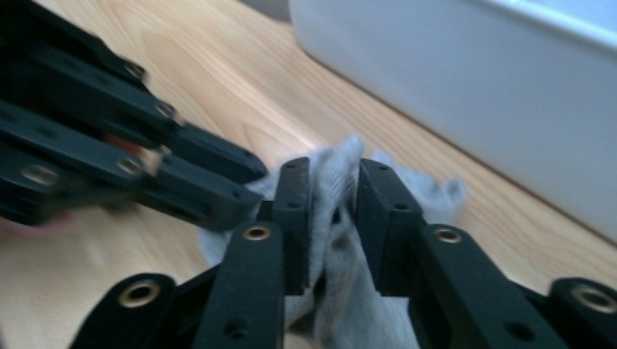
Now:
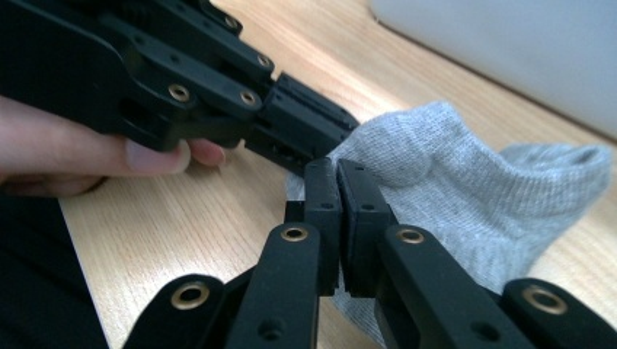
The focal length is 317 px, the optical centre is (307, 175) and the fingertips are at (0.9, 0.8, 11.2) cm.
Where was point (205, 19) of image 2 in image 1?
[101, 73]
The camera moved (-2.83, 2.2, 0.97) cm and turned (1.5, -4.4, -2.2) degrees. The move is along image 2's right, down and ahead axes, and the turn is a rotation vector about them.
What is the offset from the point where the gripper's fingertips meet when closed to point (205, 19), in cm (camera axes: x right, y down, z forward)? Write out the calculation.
In image 1: (101, 73)
Lens distortion: small
Without the rotation = (101, 73) rotated by (-1.5, 4.4, 2.2) degrees = (139, 79)
Shift in x = 139 − 205 = -66 px
Pixels from centre = 139 − 307 = -168 px
Depth = (focal length × move right − pixels from centre × move ahead) ÷ shift = (317 × (-2.83) − (-168) × 0.97) ÷ (-66) = (-897.11 − (-162.96)) ÷ (-66) = -734.15 ÷ (-66) = 11.1 cm
Right of the camera = (x − centre x) × depth ÷ focal length = (205 − 307) × 11.1 ÷ 317 = -3.6 cm
Down from the camera = (y − centre y) × depth ÷ focal length = (19 − 175) × 11.1 ÷ 317 = -5.5 cm
Offset = (right, down, depth) − fingertips = (-3.6, -5.5, 11.1) − (0.9, 0.8, 11.2) = (-4.5, -6.3, -0.1) cm
Would the fingertips close on that exact spot? no
